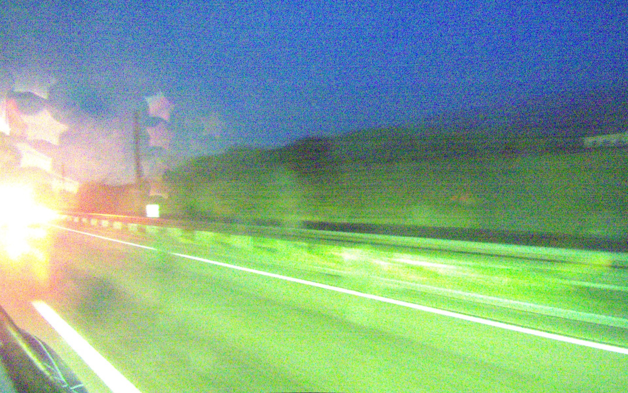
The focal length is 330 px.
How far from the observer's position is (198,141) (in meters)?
11.9

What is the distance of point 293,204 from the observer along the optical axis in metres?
9.11

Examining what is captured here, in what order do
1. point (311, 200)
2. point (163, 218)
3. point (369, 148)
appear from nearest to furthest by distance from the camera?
point (369, 148) → point (311, 200) → point (163, 218)

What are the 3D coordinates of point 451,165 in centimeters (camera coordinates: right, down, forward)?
(272, -55, 625)

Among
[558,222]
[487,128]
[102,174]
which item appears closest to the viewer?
[558,222]

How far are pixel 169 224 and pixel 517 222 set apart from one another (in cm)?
1189

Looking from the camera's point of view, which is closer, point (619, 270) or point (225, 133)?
point (619, 270)

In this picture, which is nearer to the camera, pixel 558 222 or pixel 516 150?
pixel 558 222

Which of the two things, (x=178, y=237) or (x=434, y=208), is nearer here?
(x=434, y=208)

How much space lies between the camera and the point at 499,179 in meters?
5.78

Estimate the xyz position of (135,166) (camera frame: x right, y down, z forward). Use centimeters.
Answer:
(-1455, -233, 2744)

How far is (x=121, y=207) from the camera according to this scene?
18.2 m

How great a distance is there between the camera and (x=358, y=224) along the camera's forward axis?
7699mm

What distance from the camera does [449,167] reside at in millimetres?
6310

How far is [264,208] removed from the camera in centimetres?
976

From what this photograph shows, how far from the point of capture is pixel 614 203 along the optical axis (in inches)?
189

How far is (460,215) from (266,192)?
5424 mm

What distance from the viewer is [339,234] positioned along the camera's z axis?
24.6 feet

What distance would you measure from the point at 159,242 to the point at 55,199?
27792 millimetres

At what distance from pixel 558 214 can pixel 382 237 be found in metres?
2.84

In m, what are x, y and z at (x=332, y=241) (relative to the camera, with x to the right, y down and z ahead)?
(0.54, 1.04, 7.56)

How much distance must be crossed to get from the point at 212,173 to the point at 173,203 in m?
3.51

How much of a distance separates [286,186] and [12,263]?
705 centimetres
